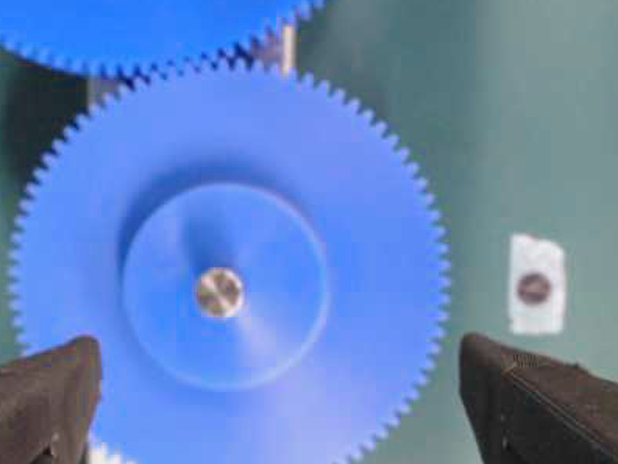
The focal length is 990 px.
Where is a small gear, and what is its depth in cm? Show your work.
Position in the image: (227, 224)
Endpoints: (103, 107), (370, 447)
Size in pixels = √((370 - 103)² + (447 - 107)²) = 432 px
Physical size ≈ 12.0 cm
Distance = focal length × physical size / size in pixels = 990 × 12.0 / 432 = 27.5 cm
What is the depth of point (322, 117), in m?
0.27
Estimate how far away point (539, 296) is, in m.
0.33
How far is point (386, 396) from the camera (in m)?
0.28
